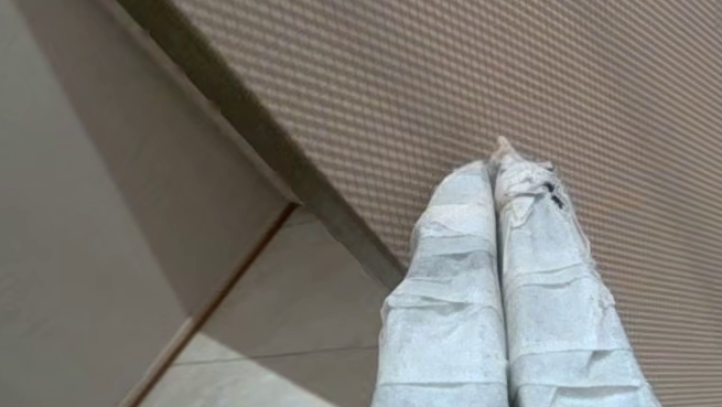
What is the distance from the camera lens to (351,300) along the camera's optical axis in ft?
4.375

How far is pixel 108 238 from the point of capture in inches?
54.68

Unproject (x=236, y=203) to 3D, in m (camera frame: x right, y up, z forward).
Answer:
(-0.263, 0.000, 1.575)

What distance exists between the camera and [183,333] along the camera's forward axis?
152.8 centimetres

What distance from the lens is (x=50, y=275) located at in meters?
1.315

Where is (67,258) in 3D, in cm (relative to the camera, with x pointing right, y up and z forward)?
(-52.2, -10.0, 133.4)

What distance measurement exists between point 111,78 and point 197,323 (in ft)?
1.754

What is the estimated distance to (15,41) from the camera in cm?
121.7

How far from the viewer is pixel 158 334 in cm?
149.0

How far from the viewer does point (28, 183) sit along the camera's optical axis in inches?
49.67

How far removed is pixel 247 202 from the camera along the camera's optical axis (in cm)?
159.1

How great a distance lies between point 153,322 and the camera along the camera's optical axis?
1479 millimetres

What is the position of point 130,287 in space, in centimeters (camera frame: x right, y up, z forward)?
(-44.4, -16.4, 143.6)
